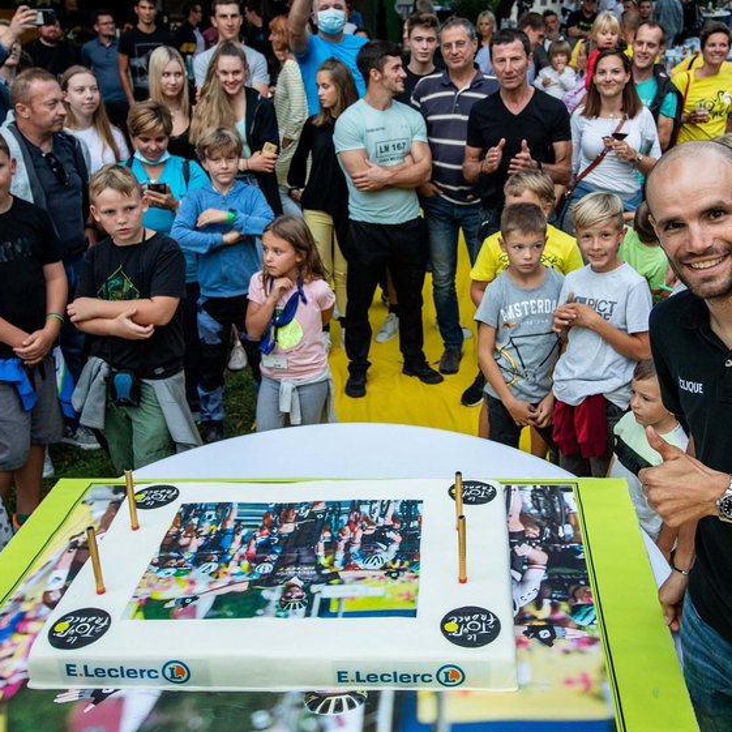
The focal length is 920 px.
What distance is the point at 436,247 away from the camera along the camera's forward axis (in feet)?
17.6

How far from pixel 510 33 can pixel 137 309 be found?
8.79 ft

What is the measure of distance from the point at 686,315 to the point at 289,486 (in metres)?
1.19

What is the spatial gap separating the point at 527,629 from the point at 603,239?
2002mm

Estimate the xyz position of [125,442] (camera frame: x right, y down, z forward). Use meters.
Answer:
(-1.01, 0.32, 3.89)

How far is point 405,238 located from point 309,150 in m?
0.87

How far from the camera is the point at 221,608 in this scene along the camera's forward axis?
2032 mm

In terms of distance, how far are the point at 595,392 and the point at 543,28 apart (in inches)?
249

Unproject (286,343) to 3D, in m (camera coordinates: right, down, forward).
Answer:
(-0.33, -0.09, 3.77)

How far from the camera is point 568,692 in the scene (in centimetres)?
179

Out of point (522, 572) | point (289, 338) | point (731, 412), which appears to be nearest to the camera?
point (731, 412)

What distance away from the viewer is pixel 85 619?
6.58ft

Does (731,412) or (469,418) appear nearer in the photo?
(731,412)

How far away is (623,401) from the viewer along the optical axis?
11.6 feet

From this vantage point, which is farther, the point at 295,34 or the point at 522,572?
the point at 295,34

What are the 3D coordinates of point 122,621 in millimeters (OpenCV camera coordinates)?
(-523, 549, 1988)

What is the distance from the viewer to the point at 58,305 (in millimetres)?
3891

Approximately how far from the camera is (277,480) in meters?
2.63

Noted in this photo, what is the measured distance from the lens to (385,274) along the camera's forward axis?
5.93 m

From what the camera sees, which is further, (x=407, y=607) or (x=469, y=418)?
(x=469, y=418)

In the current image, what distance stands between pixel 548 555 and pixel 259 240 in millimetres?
2879

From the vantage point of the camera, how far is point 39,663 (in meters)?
1.90

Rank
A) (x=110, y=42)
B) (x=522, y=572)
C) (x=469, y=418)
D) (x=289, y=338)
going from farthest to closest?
1. (x=110, y=42)
2. (x=469, y=418)
3. (x=289, y=338)
4. (x=522, y=572)
